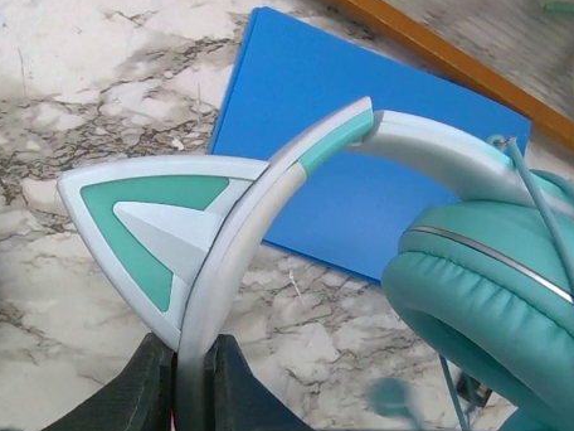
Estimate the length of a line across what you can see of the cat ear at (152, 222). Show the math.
Real size ≈ 4.1 cm
Opposite edges: (61, 177), (208, 250)
Size in the image = √((208 - 61)² + (250 - 177)²) = 164 px
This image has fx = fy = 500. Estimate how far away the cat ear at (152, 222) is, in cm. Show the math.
Distance from the camera = focal length × real size / size in the image = 500 × 4.1 / 164 = 12.5 cm
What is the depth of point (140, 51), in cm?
32.0
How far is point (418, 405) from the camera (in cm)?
35.2
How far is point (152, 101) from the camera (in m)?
0.319
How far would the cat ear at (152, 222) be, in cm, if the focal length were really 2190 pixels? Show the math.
Distance from the camera = focal length × real size / size in the image = 2190 × 4.1 / 164 = 54.8 cm
